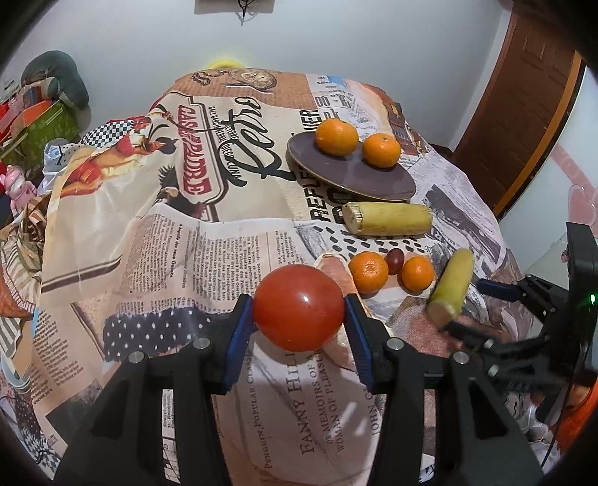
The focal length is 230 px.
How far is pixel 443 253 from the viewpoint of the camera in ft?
0.815

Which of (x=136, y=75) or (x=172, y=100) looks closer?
(x=172, y=100)

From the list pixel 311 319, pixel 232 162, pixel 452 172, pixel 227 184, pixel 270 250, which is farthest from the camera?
pixel 452 172

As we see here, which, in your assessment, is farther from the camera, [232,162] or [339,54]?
[339,54]

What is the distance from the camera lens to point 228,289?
180mm

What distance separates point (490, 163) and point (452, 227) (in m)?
1.965

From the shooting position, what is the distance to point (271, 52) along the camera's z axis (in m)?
0.948

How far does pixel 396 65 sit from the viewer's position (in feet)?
3.667

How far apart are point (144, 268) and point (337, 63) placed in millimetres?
1478

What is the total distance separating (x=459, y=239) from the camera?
0.277 meters

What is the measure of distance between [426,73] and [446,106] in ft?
1.452

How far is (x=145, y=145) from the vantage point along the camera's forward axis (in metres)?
0.240

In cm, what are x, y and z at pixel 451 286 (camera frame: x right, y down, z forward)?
(14.3, 4.3, 18.0)

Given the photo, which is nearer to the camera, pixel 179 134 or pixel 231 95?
pixel 179 134

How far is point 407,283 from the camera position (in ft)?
0.638

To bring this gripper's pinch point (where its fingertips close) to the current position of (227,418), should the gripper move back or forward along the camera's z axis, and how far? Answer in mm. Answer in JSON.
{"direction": "back", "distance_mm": 21}

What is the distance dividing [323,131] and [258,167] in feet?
0.371

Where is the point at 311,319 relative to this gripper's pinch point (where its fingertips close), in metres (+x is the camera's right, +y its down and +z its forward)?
(0.006, 0.001, -0.030)

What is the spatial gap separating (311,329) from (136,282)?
0.150m

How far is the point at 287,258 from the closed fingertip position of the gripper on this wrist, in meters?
0.082

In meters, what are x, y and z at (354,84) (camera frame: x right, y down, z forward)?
(0.156, -0.448, 0.535)

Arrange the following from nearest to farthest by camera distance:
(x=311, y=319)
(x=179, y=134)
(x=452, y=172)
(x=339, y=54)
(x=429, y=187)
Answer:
(x=311, y=319) → (x=179, y=134) → (x=429, y=187) → (x=452, y=172) → (x=339, y=54)

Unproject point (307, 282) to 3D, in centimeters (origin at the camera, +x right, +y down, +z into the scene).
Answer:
(0.4, 2.0, 10.8)

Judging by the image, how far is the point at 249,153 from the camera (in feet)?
0.986

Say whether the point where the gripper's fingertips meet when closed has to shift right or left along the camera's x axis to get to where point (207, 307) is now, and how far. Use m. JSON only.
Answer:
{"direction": "left", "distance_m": 0.070}

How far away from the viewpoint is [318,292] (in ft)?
0.348

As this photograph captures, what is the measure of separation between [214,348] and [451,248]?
30.2 cm
